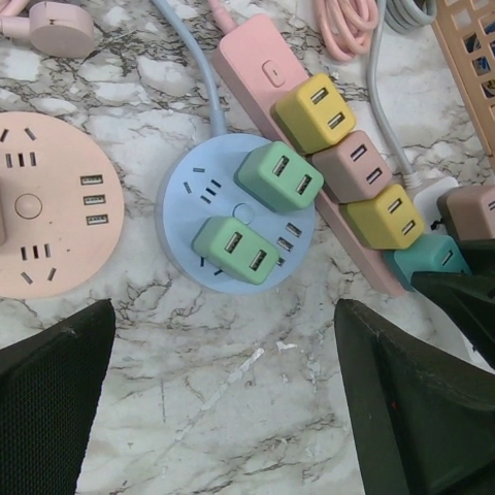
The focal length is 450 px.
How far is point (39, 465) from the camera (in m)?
0.093
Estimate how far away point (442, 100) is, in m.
0.386
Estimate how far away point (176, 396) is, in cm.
32.1
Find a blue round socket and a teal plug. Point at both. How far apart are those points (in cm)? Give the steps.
Blue round socket: at (201, 195), depth: about 28.9 cm
Teal plug: at (432, 255), depth: about 28.4 cm
Gap across the image: about 15.3 cm
Depth gap = 28.9 - 28.4 = 0.5 cm
Distance = sqrt(gap across the image^2 + depth gap^2) = sqrt(15.3^2 + 0.5^2) = 15.3 cm
